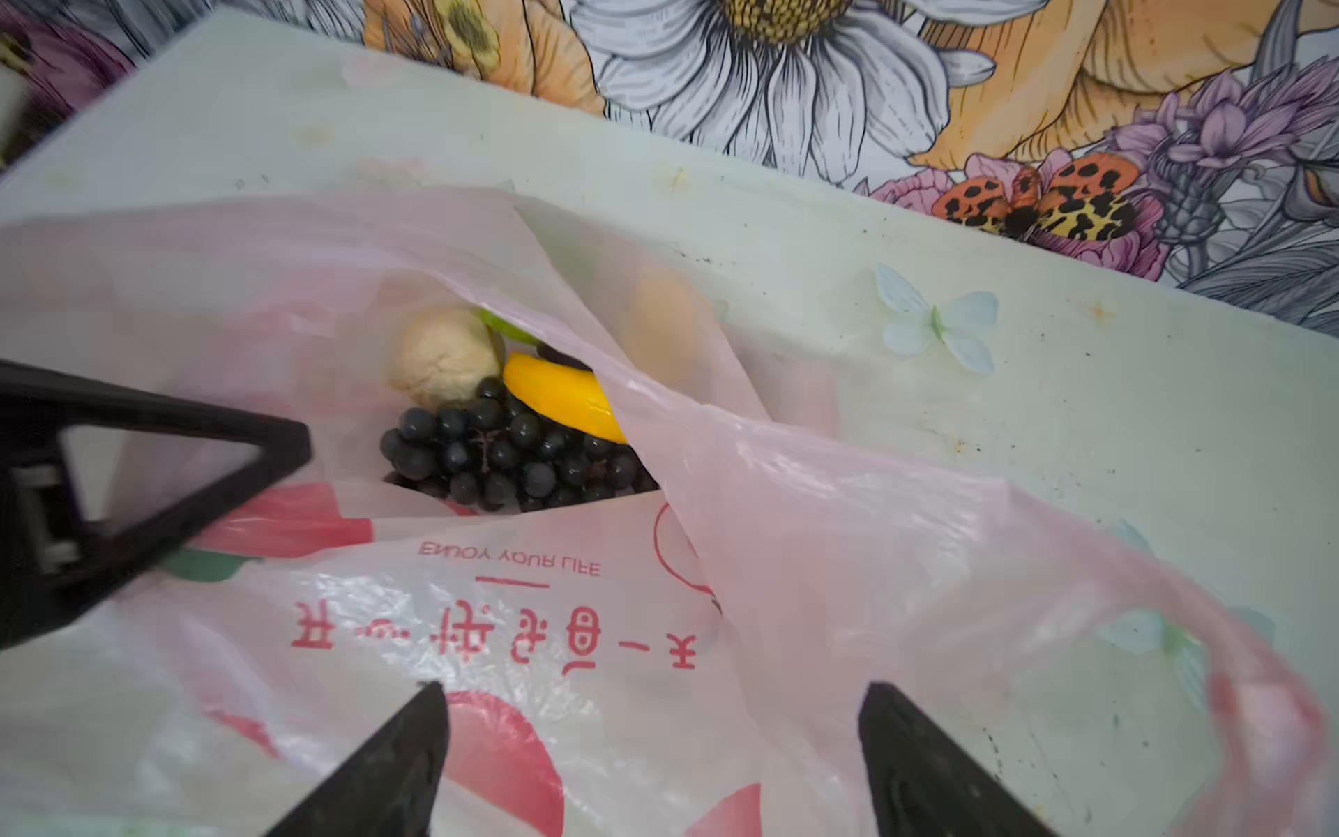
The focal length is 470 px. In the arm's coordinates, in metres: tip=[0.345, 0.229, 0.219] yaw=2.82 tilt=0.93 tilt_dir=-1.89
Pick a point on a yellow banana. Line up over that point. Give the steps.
Yellow banana: pixel (560, 390)
Going straight down, the gripper lands at: (654, 700)
Error right in the picture ~ -0.046 m
Error up in the picture ~ 0.132 m
Picture right, in the arm's axes = (cos(yaw), sin(yaw)) = (cos(2.82), sin(2.82)) = (-0.949, 0.316)
Picture up, in the arm's axes = (-sin(yaw), cos(yaw)) = (-0.316, -0.949)
Move = error right * picture right + error up * picture up = -0.046 * (-0.949, 0.316) + 0.132 * (-0.316, -0.949) = (0.002, -0.140) m
New position = tip + move = (0.345, 0.229) + (0.002, -0.140) = (0.347, 0.089) m
Length of the move = sqrt(0.002**2 + (-0.140)**2) = 0.140 m
Lined up before moving (within 0.02 m)? 0.140 >= 0.02, so no
